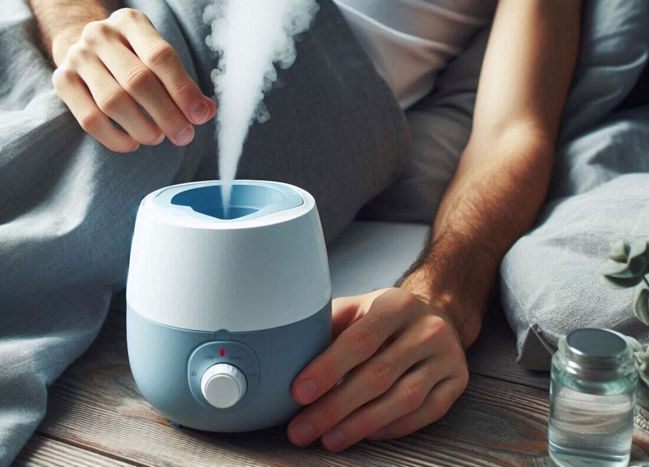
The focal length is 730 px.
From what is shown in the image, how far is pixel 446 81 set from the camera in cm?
142

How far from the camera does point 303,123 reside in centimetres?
100

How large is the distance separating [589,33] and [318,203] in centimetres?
67

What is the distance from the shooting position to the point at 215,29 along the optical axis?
3.02 ft

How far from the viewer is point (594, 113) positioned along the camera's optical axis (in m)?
1.33

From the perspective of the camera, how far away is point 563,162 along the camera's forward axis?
1.26m

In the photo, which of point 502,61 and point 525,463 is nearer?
point 525,463

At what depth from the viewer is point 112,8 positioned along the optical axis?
108 centimetres

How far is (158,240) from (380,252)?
53cm

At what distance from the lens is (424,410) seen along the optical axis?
715 mm

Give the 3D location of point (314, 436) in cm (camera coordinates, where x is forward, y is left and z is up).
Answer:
(68, 1, -19)

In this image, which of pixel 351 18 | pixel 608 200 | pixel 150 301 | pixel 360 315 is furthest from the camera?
pixel 351 18

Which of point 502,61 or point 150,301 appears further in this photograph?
point 502,61

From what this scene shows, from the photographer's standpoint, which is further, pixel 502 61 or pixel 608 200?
pixel 502 61

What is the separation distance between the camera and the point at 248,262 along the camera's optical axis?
61 centimetres

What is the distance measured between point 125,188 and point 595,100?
35.1 inches

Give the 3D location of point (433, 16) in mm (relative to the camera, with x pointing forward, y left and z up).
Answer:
(1317, -196, 391)

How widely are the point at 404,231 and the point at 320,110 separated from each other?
0.28 meters

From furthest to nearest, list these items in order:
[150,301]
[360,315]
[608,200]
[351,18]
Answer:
1. [351,18]
2. [608,200]
3. [360,315]
4. [150,301]

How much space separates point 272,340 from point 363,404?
12cm

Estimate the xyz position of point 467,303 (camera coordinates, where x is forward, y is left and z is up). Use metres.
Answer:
(0.92, -0.18, -0.09)

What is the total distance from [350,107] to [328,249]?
0.22m

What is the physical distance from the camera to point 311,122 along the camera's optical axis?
1.01 m
